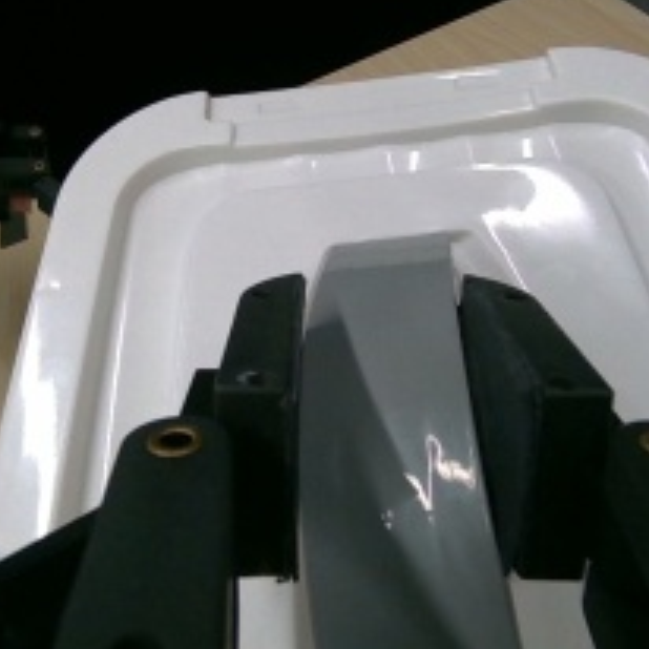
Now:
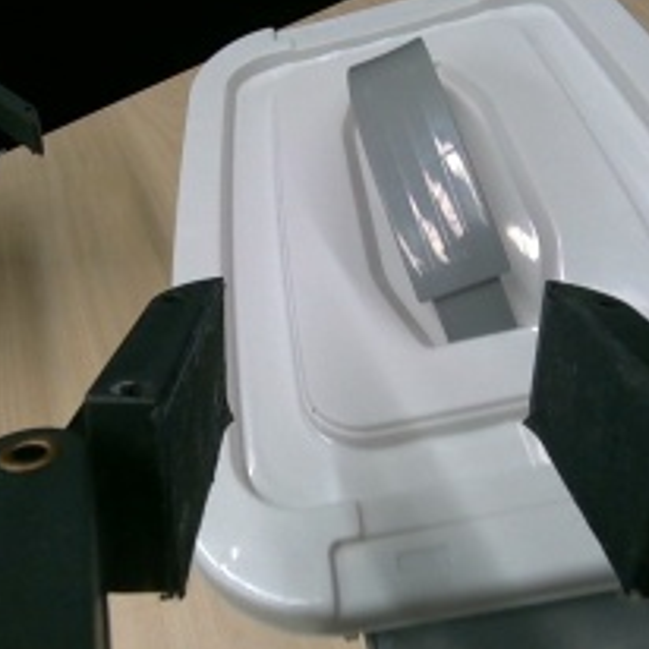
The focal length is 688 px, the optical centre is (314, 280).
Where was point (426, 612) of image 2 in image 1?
out of view
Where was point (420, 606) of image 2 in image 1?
out of view
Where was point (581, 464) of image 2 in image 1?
on the gripper
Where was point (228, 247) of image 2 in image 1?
hidden
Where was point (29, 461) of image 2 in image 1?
on the gripper
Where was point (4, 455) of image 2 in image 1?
on the gripper
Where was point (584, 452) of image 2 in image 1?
on the gripper
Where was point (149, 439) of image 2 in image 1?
on the gripper
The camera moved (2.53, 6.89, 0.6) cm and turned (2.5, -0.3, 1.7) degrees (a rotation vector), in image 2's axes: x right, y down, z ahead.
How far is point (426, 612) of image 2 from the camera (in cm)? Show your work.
Same point in image 1: out of view, so can't triangulate
Depth by eye: about 14.1 cm
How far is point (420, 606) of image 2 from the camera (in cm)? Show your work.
Same point in image 1: out of view, so can't triangulate
Depth by eye: about 14.0 cm
